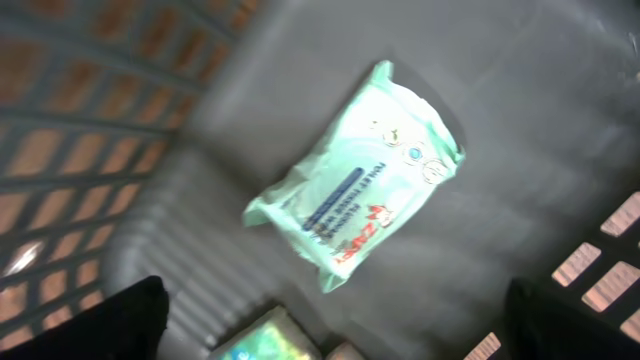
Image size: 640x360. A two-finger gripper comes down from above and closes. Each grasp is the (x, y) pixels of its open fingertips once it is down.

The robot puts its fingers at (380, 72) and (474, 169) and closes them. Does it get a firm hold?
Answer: No

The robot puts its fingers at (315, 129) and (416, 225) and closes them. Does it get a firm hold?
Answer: Yes

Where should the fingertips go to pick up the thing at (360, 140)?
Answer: [[298, 140], [404, 236]]

